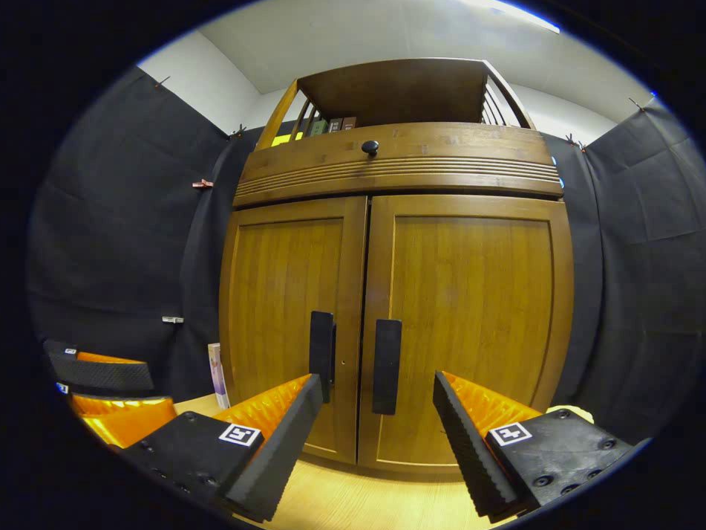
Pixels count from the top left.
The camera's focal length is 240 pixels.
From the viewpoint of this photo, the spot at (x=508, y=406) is 2.9 in away.
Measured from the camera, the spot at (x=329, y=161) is 13.8 in away.
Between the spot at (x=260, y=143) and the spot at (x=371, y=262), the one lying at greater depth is the spot at (x=260, y=143).
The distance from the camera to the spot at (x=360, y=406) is 11.3 in.
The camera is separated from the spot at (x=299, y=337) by 12.8 in.
